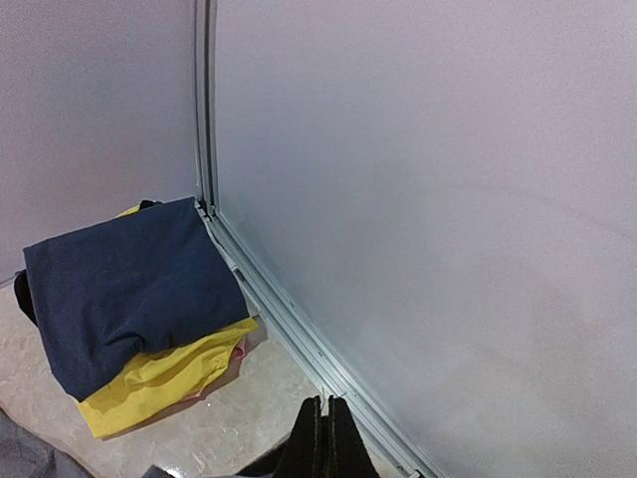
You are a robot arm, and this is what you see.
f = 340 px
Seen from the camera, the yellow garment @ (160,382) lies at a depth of 36 centimetres.
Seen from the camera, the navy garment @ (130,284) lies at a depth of 39 centimetres.
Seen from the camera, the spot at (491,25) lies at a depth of 17 centimetres.
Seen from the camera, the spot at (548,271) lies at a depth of 21 centimetres.
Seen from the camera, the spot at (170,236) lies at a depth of 45 centimetres.
